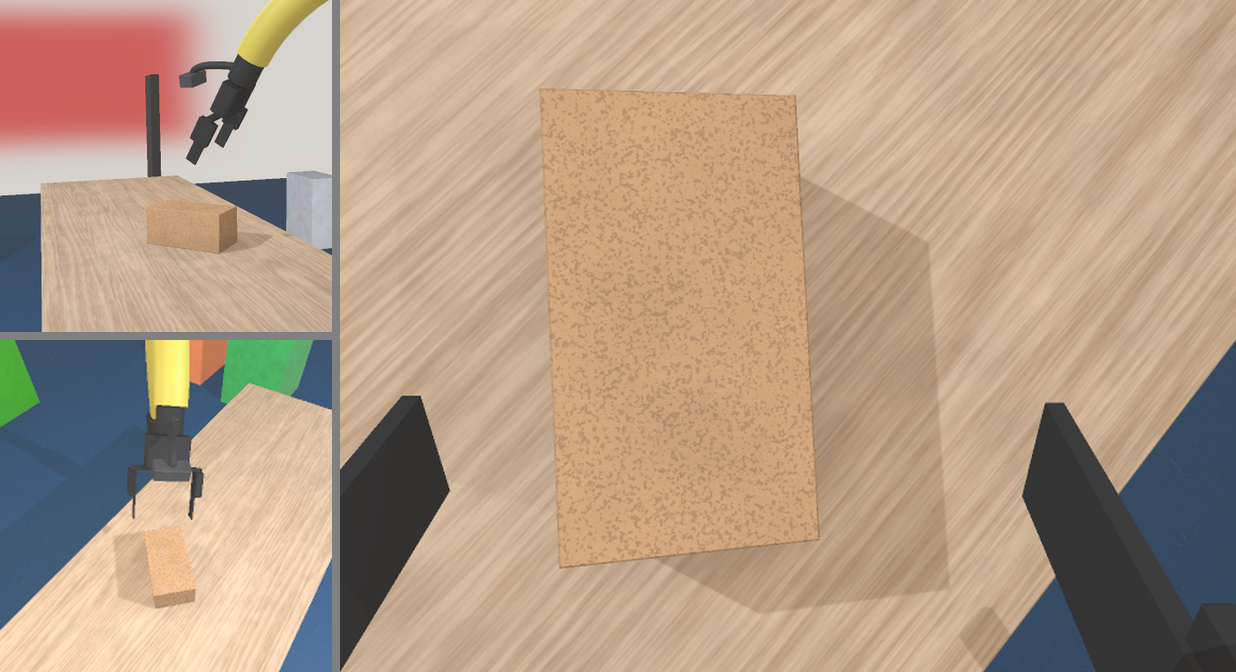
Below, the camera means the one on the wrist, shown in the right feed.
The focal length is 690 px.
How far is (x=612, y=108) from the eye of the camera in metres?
0.23

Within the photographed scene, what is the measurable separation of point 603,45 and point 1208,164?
31.4 cm

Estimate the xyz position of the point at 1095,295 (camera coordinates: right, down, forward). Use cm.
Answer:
(15.6, -2.1, 34.9)

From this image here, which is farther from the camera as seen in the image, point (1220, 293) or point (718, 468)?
point (1220, 293)

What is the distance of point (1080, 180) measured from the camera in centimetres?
35.0

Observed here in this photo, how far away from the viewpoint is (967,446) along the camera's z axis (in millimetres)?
331

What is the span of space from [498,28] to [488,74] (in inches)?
0.79

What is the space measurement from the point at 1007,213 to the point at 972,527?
15.4 cm

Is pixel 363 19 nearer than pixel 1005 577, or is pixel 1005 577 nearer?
pixel 363 19

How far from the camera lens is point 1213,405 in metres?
1.13

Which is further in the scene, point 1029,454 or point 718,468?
point 1029,454

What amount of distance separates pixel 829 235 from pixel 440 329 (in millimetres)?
173

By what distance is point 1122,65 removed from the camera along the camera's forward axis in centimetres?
35.8

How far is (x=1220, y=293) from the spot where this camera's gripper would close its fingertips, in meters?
0.34

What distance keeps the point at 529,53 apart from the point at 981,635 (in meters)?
0.34

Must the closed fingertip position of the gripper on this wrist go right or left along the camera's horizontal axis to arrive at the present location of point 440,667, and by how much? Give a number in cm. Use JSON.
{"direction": "left", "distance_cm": 13.2}

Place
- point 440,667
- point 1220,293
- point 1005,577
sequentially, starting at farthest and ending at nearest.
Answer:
point 1220,293
point 1005,577
point 440,667

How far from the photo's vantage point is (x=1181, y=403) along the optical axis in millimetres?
357

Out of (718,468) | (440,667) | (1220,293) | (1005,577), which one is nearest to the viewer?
(718,468)

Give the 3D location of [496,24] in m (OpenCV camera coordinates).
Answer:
(-0.126, -0.134, 0.296)

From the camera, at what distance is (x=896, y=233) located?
0.33 meters

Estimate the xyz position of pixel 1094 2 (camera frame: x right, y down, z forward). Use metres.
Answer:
(0.159, -0.173, 0.357)

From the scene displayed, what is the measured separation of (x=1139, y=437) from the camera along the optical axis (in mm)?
351

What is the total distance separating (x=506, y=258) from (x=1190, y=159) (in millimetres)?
346

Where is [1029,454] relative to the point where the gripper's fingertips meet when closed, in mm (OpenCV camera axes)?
(129, 38, 211)

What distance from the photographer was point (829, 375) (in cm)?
31.9

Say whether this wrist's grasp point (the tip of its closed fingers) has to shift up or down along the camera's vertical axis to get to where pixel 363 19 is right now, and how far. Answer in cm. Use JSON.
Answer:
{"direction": "up", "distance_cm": 15.2}
